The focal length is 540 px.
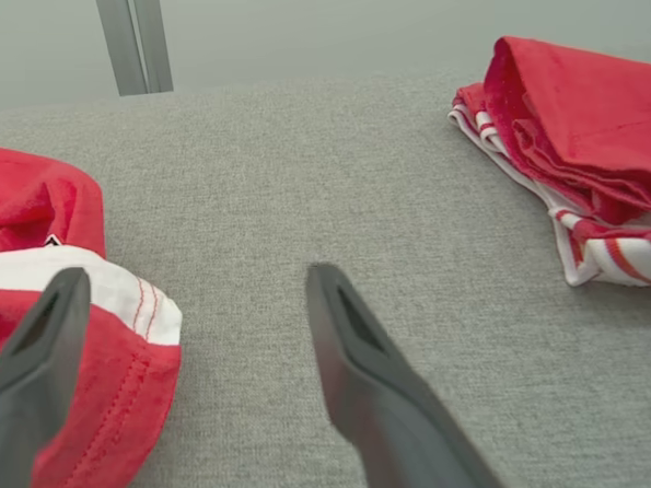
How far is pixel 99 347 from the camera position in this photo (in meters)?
0.144

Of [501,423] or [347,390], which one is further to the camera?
[501,423]

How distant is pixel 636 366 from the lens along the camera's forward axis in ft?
0.683

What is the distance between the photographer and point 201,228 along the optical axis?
24.9 cm

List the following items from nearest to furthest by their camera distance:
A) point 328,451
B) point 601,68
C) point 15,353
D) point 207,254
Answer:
point 15,353 < point 328,451 < point 207,254 < point 601,68

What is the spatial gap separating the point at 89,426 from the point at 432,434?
103mm

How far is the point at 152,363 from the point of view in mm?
156

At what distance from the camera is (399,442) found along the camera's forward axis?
74 millimetres

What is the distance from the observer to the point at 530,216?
264mm

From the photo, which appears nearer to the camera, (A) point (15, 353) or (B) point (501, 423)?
(A) point (15, 353)

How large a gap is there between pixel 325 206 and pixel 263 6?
1.503 ft

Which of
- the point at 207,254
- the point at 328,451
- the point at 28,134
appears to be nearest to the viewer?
the point at 328,451

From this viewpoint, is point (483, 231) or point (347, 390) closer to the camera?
point (347, 390)

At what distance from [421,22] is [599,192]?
1.654 ft

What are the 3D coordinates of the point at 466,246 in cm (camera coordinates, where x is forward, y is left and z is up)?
(24.8, -5.7, -0.1)

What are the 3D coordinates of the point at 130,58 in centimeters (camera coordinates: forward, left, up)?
(65.0, 24.1, 23.8)

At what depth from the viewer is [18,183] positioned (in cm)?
20.9

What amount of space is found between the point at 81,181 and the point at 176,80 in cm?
53.0

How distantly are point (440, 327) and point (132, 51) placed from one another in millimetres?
583

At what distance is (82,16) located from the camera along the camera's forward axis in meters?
0.608

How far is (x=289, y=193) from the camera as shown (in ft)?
0.894

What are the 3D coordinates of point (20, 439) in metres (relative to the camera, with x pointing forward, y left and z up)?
(0.067, 0.041, -0.027)

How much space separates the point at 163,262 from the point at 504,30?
0.593 metres
